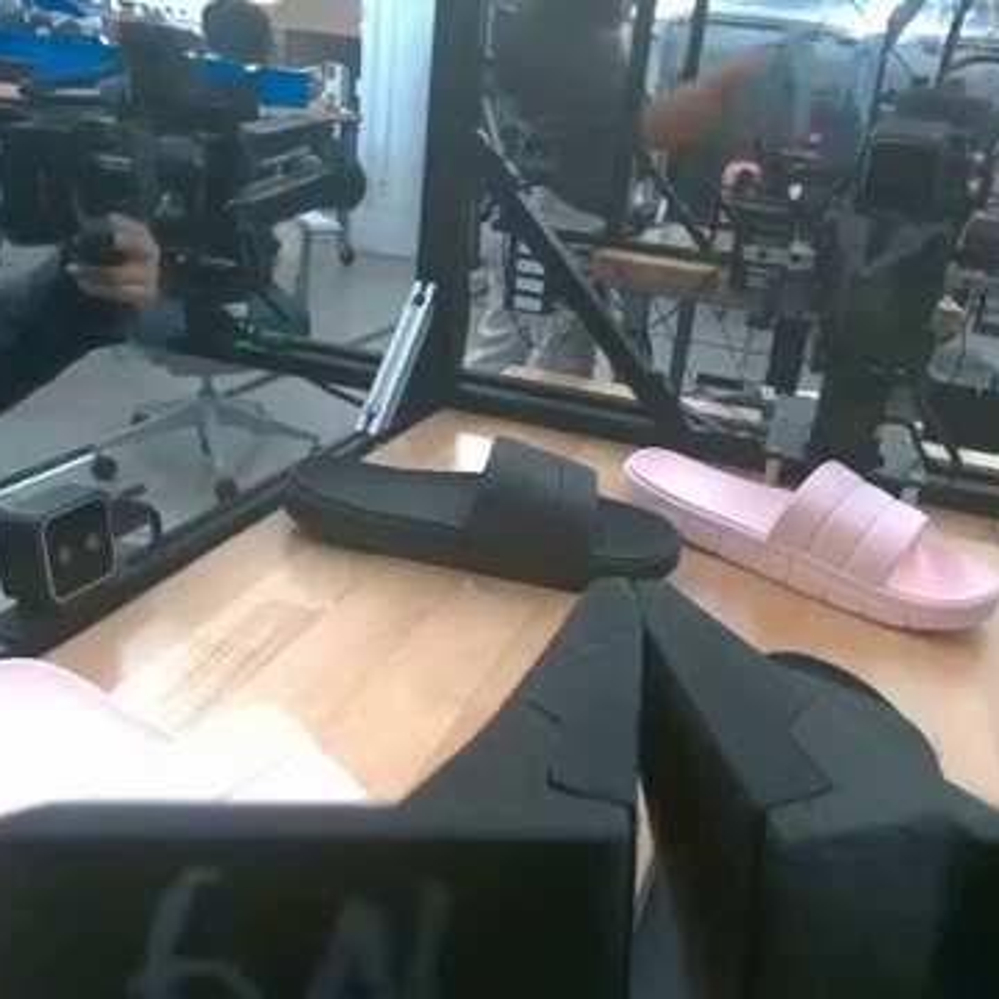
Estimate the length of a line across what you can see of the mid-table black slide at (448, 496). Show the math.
Physical size ≈ 23.3 cm
Opposite edges: (297, 467), (678, 542)
Size in the image = √((678 - 297)² + (542 - 467)²) = 388 px
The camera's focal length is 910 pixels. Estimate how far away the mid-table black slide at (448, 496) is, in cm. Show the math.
Distance from the camera = focal length · physical size / size in the image = 910 · 23.3 / 388 = 54.6 cm
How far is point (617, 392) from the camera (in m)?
0.873
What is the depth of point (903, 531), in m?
0.524
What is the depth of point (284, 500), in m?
0.536
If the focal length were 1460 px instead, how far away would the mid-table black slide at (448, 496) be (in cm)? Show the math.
Distance from the camera = focal length · physical size / size in the image = 1460 · 23.3 / 388 = 87.7 cm
